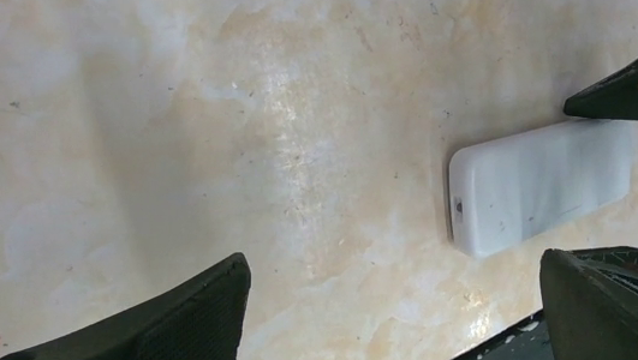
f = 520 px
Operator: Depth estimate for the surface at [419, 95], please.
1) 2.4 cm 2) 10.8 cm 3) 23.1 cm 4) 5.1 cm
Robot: 3
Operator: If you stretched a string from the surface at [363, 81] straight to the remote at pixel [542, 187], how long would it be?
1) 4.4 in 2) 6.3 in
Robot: 1
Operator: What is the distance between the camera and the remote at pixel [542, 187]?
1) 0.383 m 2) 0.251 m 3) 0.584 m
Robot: 2
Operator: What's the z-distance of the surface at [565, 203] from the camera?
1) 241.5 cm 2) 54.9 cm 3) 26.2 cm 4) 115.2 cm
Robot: 3
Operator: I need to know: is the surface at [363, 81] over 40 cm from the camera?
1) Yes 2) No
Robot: 2
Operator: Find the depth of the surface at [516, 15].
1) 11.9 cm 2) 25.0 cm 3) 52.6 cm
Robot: 2
